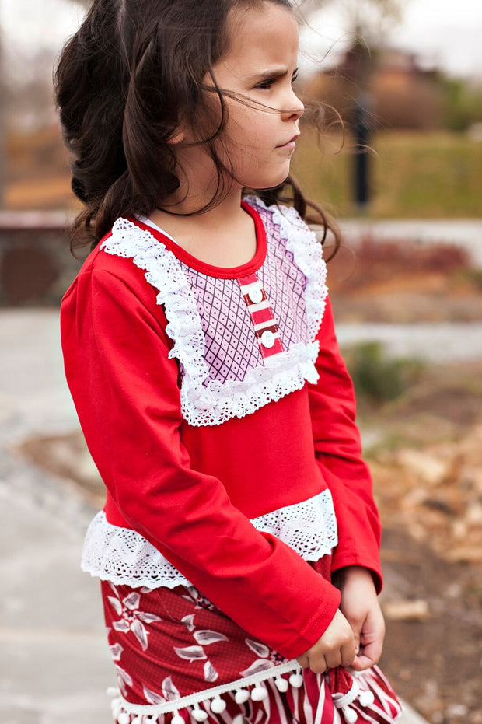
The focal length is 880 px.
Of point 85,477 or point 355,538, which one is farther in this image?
point 85,477

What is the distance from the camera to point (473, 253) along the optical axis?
29.4ft

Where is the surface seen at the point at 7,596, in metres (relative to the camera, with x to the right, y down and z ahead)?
(-0.67, 0.67, 2.50)

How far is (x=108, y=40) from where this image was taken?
1.11 metres

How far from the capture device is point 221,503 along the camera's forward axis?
1.03m

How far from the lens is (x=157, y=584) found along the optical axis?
3.69 ft

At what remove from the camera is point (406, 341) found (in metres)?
5.59

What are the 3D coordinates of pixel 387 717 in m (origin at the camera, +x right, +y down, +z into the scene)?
(0.19, 0.46, 1.12)

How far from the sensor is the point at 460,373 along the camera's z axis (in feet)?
15.0

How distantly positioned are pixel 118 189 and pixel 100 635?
1499 mm

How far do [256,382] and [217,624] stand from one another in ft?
1.04

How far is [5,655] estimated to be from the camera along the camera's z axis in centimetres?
222

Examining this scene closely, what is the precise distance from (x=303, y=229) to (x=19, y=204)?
17.9 metres

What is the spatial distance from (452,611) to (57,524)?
1346 millimetres

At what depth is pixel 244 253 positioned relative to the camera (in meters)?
1.20

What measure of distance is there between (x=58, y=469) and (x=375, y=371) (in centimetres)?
151

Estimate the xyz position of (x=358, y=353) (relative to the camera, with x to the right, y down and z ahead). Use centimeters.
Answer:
(56, -4, 418)

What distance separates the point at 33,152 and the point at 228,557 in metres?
21.0

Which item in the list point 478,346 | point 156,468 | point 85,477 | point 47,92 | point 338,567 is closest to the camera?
point 156,468

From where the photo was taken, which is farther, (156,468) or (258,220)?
(258,220)

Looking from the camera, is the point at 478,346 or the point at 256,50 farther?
the point at 478,346

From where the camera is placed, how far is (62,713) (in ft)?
6.52

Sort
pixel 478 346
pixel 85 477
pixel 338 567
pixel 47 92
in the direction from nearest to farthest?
pixel 338 567, pixel 85 477, pixel 478 346, pixel 47 92
